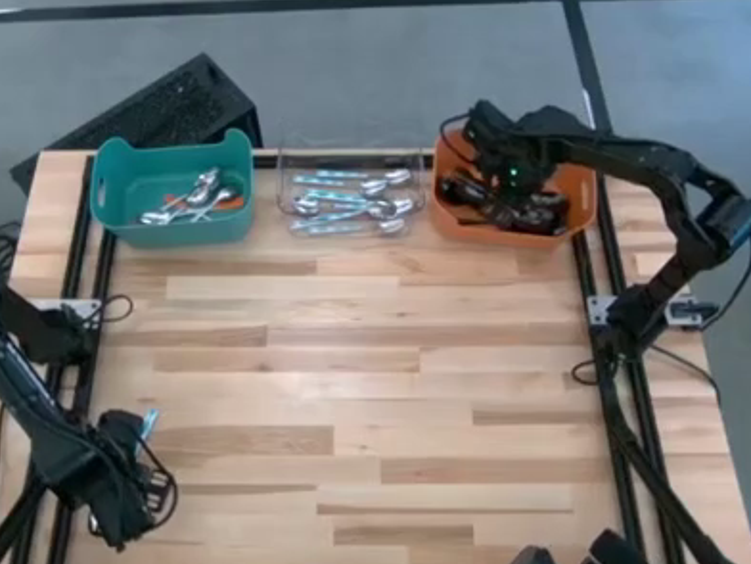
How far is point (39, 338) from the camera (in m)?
0.871
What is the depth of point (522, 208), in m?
1.011
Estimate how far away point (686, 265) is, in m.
0.761
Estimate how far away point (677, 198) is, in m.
0.695
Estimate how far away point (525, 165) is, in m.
0.877
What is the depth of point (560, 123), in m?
0.809
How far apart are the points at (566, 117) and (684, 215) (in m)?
0.205
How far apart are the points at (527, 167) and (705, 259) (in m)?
0.264
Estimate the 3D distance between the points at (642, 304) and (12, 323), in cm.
86.9
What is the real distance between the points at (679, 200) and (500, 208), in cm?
32.1
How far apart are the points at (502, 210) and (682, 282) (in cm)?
28.9
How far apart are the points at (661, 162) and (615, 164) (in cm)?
5.4
